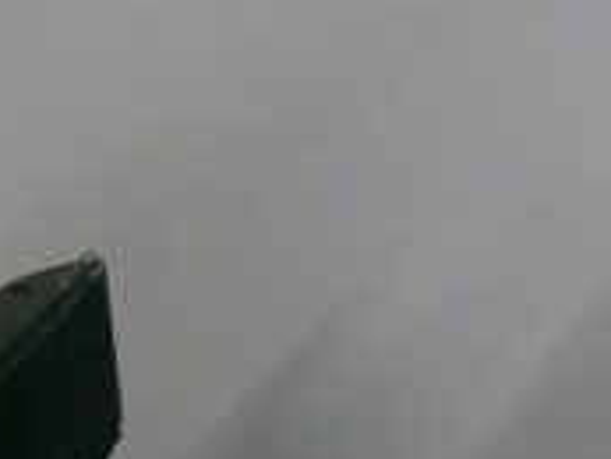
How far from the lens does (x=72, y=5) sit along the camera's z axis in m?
0.179

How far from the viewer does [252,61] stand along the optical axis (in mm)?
161

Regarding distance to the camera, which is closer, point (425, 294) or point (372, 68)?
point (425, 294)

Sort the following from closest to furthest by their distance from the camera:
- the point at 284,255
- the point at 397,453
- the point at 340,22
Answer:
the point at 397,453, the point at 284,255, the point at 340,22

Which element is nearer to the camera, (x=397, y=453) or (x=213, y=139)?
(x=397, y=453)

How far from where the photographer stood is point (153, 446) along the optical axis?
12.7 centimetres

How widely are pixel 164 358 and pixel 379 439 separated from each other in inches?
1.57

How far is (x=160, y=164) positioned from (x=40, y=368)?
0.078 m

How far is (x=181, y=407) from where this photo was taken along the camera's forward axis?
129mm

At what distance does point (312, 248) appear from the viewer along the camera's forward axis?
138 millimetres

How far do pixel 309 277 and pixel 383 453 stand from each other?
0.033 meters

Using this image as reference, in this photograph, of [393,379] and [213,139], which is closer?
[393,379]

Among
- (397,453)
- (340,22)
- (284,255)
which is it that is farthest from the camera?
(340,22)

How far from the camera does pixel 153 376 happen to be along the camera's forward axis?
0.435 feet

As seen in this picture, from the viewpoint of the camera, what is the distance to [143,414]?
13.0 centimetres

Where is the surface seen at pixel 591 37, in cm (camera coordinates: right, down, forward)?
(5.6, -3.8, 14.7)

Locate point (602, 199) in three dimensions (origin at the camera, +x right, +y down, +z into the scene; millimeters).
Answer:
(52, -5, 131)

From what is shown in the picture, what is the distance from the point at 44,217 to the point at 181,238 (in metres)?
0.029

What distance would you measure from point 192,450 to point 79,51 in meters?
0.093

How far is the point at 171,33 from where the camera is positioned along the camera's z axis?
0.169 metres

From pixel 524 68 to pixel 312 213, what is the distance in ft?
0.165

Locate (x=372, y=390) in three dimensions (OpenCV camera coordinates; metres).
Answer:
(0.011, 0.026, 0.123)

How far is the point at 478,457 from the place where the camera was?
115 millimetres
